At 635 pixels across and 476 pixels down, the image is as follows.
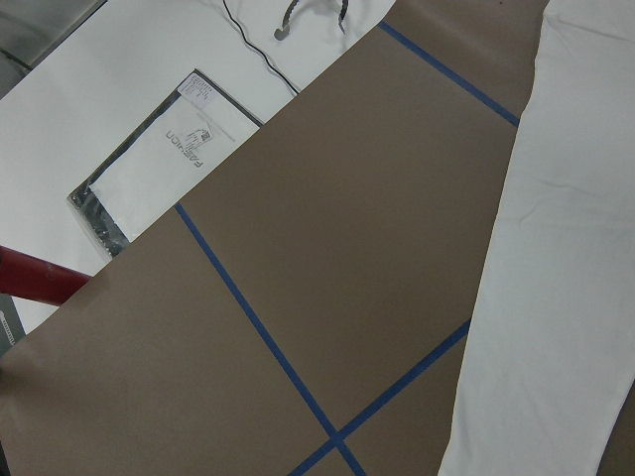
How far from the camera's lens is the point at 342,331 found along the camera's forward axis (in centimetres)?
54.4

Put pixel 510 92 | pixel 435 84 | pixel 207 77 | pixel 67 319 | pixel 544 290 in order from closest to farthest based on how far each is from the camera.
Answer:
pixel 544 290 → pixel 510 92 → pixel 435 84 → pixel 67 319 → pixel 207 77

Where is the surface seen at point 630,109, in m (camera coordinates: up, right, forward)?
(0.149, 0.354, 0.519)

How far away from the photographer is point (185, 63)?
3.047ft

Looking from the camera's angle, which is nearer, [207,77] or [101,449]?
[101,449]

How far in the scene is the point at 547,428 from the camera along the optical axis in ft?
1.467

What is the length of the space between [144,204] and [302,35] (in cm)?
42.7

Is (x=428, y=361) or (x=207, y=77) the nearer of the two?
(x=428, y=361)

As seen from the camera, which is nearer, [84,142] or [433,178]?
[433,178]

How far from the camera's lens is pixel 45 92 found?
1.045 metres

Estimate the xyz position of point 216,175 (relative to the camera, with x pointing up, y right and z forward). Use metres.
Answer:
(0.097, -0.149, 0.680)

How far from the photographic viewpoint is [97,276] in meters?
0.689

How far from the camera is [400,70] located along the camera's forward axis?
0.637 metres

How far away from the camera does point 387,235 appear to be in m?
0.565

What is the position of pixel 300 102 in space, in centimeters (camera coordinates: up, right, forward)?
(20.2, -2.6, 67.5)

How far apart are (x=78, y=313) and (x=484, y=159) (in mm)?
602

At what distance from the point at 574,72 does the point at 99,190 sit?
812 mm

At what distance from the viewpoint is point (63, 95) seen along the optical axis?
1020 millimetres

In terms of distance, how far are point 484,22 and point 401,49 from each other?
113 mm

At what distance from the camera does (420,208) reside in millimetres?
563

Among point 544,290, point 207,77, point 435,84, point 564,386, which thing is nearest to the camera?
point 564,386

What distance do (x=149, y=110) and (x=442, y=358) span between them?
739mm

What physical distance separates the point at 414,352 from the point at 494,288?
113mm
